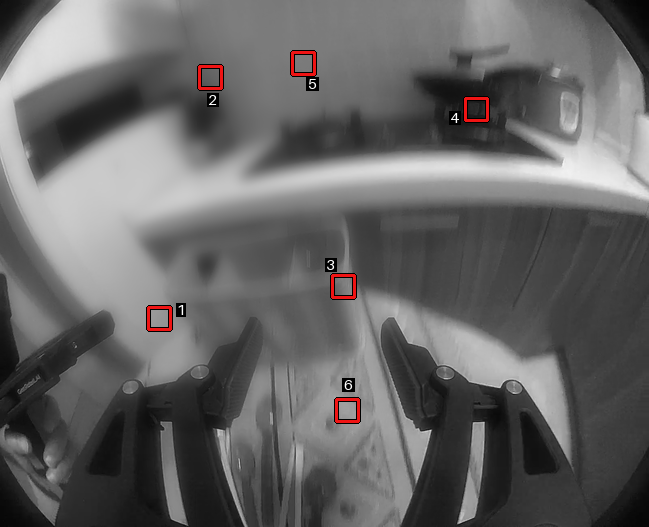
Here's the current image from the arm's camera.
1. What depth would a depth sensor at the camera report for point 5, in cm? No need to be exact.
68 centimetres
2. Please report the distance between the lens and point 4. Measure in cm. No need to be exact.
44 centimetres
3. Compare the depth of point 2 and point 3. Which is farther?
Point 2
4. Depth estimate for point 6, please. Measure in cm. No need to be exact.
23 centimetres
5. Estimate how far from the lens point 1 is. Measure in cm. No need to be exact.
63 centimetres
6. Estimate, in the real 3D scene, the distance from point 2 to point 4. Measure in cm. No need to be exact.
96 centimetres
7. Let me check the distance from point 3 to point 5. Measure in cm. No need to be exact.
88 centimetres
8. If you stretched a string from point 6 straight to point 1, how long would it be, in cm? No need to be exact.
65 centimetres
